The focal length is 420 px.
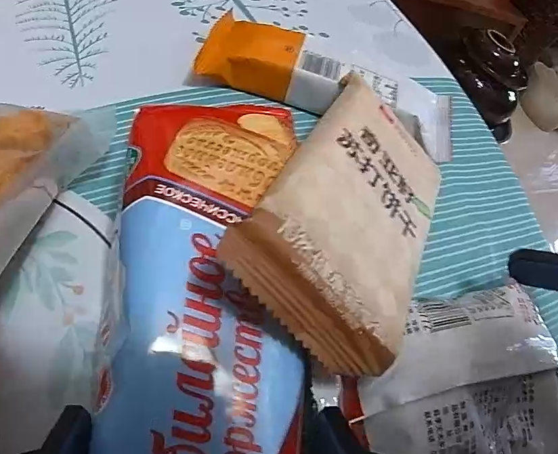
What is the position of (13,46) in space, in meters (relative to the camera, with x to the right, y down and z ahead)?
(-0.139, -0.111, 0.186)

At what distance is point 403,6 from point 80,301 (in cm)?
115.0

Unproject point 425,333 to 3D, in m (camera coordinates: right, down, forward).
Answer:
(0.048, 0.031, 0.125)

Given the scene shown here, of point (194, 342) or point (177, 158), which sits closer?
point (194, 342)

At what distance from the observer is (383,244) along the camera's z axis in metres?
0.127

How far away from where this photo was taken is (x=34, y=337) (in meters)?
0.125

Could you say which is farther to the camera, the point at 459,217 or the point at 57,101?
the point at 459,217

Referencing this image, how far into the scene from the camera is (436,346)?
121 mm

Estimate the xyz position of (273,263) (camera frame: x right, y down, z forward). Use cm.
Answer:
(-0.1, 0.8, 9.6)

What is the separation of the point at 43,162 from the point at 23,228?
23 mm

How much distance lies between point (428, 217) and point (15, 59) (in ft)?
0.712

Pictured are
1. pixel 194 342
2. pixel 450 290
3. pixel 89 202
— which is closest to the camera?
pixel 194 342

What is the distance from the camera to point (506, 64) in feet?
3.266

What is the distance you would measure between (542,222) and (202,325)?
1438 mm

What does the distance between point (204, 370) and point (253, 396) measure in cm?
1.4

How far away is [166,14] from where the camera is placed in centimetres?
21.5

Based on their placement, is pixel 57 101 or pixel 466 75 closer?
pixel 57 101

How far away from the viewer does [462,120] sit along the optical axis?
0.229m

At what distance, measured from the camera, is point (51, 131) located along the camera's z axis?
0.125 metres

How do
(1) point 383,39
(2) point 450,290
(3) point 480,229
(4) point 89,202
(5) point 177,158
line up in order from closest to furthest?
(5) point 177,158
(4) point 89,202
(2) point 450,290
(3) point 480,229
(1) point 383,39

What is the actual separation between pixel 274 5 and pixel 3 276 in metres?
0.217

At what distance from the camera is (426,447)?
0.359 ft

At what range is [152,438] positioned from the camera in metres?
0.085
